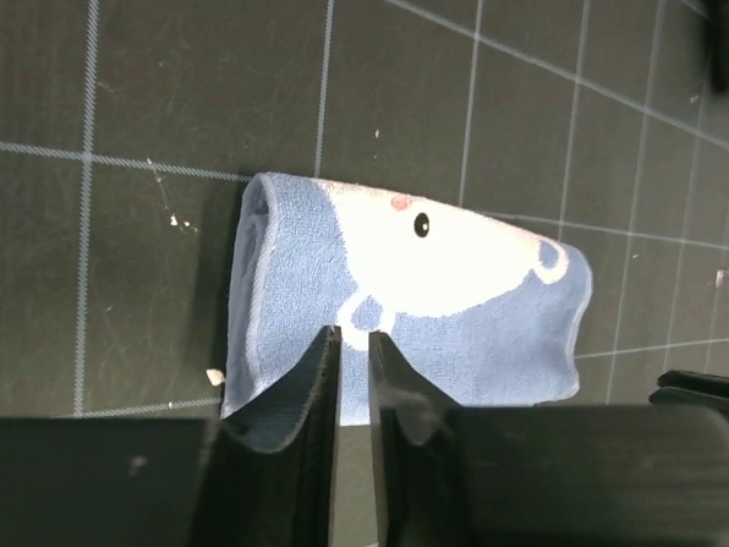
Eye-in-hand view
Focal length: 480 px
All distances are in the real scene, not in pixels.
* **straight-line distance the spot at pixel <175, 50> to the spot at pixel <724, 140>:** 562 mm
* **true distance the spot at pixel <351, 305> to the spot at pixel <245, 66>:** 124 mm
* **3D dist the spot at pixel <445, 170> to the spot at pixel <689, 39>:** 331 mm
